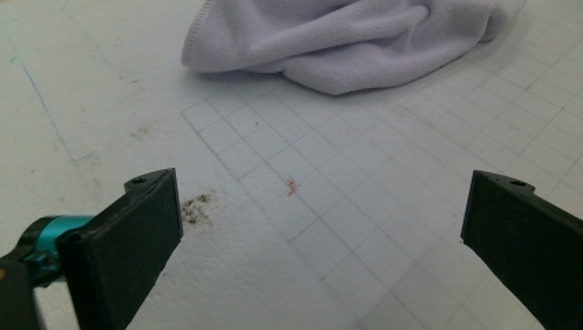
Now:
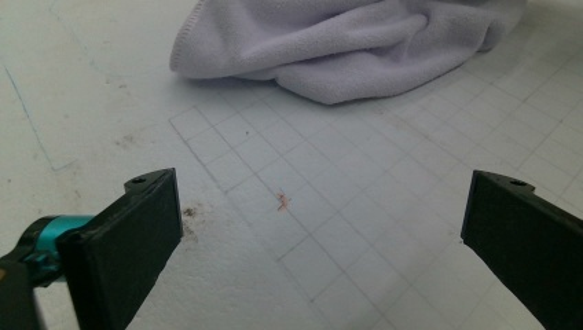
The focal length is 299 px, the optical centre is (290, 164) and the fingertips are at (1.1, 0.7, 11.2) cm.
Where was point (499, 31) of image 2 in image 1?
[501, 21]
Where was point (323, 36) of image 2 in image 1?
[329, 28]
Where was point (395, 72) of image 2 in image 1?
[399, 62]
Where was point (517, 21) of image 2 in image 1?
[518, 10]
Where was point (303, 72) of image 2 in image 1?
[310, 63]
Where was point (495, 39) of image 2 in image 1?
[497, 29]
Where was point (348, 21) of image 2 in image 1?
[353, 13]
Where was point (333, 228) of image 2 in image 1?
[341, 212]
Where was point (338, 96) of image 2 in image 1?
[344, 87]
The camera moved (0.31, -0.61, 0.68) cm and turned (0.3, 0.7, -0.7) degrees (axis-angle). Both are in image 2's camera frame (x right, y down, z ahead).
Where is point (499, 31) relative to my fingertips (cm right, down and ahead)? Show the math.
Same point in image 1: (501, 21)
Lens distortion: small
With the camera's turn undone = (501, 21) rotated by (-0.3, -0.7, 0.7) degrees = (497, 27)
Parallax in y = 27 − 31 = -4 px, too small to triangulate
Estimated depth ≈ 23.1 cm
Right of the camera ≈ 16.4 cm
Down from the camera ≈ -10.4 cm
Offset = (right, down, depth) − fingertips = (16.4, -10.4, 23.1) − (1.1, 0.7, 11.2) = (15.3, -11.1, 11.9) cm
Is that point where the fingertips would close? no
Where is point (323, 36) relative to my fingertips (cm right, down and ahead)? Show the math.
Same point in image 1: (329, 28)
Lens distortion: small
With the camera's turn undone = (329, 28) rotated by (-0.3, -0.7, 0.7) degrees = (327, 31)
Parallax in y = 31 − 36 = -5 px, too small to triangulate
Estimated depth ≈ 19.7 cm
Right of the camera = (x − centre x) × depth ÷ focal length = (323 − 290) × 19.7 ÷ 299 = 2.2 cm
Down from the camera = (y − centre y) × depth ÷ focal length = (36 − 164) × 19.7 ÷ 299 = -8.4 cm
Offset = (right, down, depth) − fingertips = (2.2, -8.4, 19.7) − (1.1, 0.7, 11.2) = (1.1, -9.1, 8.5) cm
Is that point where the fingertips would close? no
